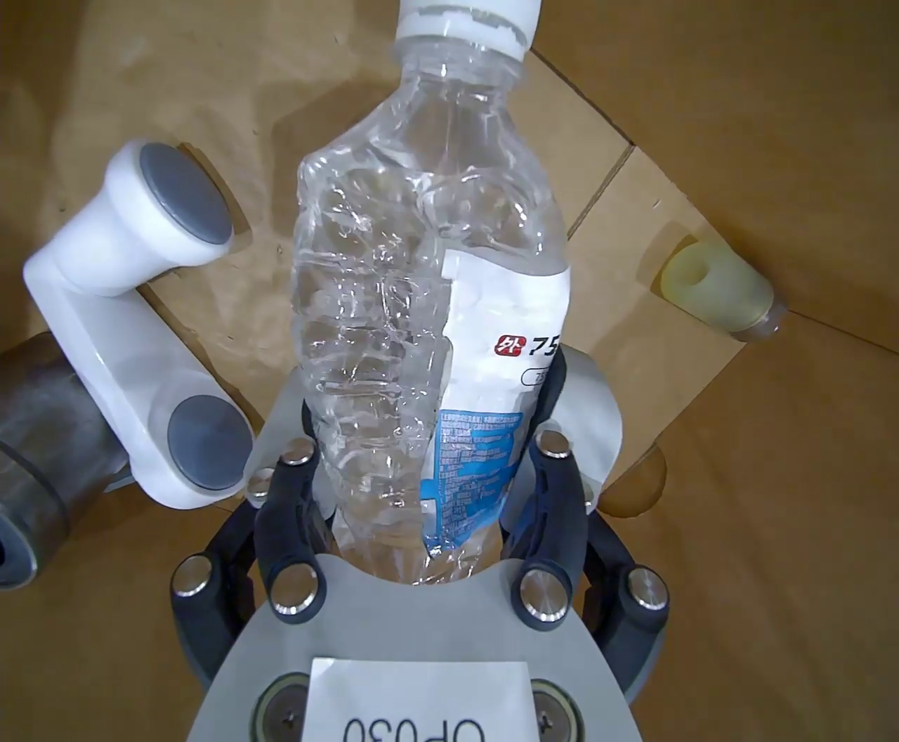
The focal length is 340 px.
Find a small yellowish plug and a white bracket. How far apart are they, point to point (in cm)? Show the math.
Small yellowish plug: at (716, 290), depth ~ 11.7 cm
White bracket: at (126, 296), depth ~ 10.1 cm
Offset across the image ~ 20.0 cm
Depth offset = 11.7 - 10.1 = 1.6 cm
Total distance = sqrt(offset across the image**2 + depth offset**2) = sqrt(20.0**2 + 1.6**2) = 20.1 cm
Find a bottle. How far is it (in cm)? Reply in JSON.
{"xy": [421, 317], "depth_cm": 7.9}
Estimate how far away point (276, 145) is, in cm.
9.9
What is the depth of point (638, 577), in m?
0.064
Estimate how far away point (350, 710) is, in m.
0.046
